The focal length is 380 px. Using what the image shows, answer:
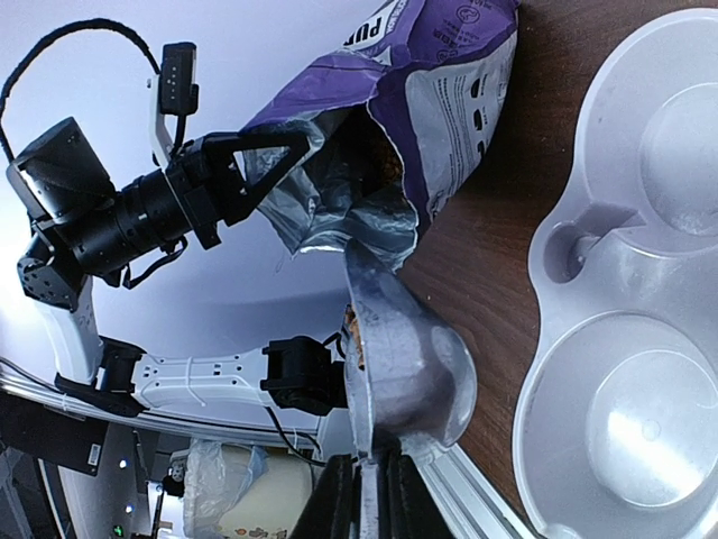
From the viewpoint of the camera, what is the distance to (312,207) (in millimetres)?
336

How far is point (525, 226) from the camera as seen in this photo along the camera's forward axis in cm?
29.8

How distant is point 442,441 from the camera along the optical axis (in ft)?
0.324

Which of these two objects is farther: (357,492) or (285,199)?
(285,199)

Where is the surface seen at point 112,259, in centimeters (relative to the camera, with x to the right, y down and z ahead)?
(-19.9, -0.5, 25.7)

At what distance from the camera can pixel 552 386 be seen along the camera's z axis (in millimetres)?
194

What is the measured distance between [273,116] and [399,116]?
0.290ft

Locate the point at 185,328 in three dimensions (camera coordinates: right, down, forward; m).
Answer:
(-0.323, 0.111, 0.633)

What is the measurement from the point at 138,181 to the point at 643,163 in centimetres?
34.9

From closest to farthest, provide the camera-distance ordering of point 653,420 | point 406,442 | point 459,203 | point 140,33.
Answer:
point 406,442, point 653,420, point 459,203, point 140,33

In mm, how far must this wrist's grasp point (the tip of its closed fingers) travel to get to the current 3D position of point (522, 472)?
142

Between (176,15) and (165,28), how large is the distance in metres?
0.031

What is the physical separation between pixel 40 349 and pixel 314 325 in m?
0.560

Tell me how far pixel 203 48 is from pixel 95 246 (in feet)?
1.483

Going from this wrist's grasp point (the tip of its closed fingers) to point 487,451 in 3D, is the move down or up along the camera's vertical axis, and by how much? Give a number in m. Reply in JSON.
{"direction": "down", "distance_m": 0.101}

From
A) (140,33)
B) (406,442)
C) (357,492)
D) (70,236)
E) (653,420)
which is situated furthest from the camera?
(140,33)

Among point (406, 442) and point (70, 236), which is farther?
point (70, 236)

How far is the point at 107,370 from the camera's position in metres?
0.413

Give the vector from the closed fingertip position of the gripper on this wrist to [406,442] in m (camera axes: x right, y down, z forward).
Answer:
(0.010, -0.008, 0.001)

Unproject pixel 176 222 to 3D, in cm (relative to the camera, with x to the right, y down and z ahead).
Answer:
(-14.0, -3.3, 26.0)

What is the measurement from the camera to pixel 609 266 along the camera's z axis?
0.161 m

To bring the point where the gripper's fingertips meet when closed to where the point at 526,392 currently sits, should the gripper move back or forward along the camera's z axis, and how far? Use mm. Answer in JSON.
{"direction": "forward", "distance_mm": 106}

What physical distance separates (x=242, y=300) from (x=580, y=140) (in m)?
0.589

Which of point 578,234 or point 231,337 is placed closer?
point 578,234

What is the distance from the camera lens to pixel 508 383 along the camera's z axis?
282 millimetres

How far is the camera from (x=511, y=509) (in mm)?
238

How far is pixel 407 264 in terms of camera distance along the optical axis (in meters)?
0.503
